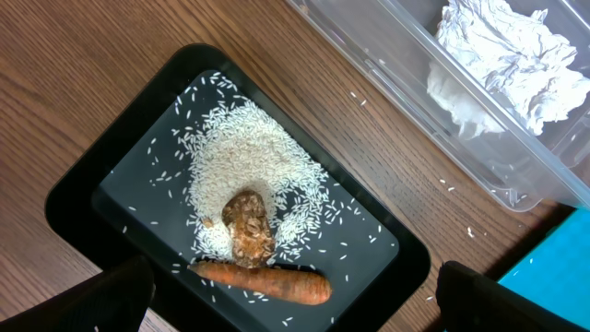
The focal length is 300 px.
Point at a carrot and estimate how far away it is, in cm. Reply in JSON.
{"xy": [301, 287], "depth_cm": 25.7}
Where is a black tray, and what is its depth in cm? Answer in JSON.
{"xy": [105, 185], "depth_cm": 26.1}
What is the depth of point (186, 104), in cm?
26.1
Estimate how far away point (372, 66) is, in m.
0.268
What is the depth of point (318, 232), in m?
0.279
